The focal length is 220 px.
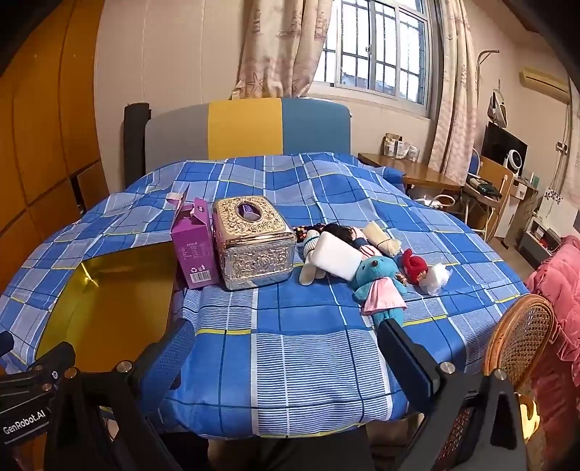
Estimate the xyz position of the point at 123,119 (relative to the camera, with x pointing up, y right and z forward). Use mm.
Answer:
(867, -1043, 959)

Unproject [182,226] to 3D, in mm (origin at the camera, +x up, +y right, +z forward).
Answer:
(41, -154, 309)

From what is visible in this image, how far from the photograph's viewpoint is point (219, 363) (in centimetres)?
25.5

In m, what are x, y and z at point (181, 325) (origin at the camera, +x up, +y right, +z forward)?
(-0.035, -0.050, 0.096)

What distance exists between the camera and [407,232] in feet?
1.831

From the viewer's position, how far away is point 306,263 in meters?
0.418

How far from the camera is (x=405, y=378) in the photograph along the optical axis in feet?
0.236

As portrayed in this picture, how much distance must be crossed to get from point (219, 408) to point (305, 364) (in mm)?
123

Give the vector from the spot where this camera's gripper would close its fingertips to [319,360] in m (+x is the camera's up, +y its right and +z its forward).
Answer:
(-0.103, 0.044, 0.135)

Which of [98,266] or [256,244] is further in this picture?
[98,266]

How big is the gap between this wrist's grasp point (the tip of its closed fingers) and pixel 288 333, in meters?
0.187

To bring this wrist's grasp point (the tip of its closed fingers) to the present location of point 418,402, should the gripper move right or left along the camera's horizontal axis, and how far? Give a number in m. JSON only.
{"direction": "right", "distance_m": 0.049}

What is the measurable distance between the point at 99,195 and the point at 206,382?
1.533 m

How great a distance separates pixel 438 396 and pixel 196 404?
0.264 metres

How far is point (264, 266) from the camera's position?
35.2 cm

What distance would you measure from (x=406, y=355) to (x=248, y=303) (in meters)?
0.292

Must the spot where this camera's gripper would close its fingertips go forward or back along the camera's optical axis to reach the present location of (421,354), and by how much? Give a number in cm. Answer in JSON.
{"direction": "back", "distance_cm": 5.8}

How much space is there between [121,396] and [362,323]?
0.325 m

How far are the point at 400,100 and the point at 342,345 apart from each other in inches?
70.01

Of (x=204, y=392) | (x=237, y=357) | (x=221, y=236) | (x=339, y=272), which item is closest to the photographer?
(x=204, y=392)

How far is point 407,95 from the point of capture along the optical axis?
4.083 feet

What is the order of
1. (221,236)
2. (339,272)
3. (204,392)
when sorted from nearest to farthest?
(204,392) → (221,236) → (339,272)

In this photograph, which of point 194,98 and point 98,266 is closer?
point 98,266

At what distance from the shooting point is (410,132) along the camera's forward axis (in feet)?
4.291

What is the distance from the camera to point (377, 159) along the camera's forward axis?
4.070ft

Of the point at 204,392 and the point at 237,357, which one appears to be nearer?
the point at 204,392

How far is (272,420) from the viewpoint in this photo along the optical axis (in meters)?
0.206
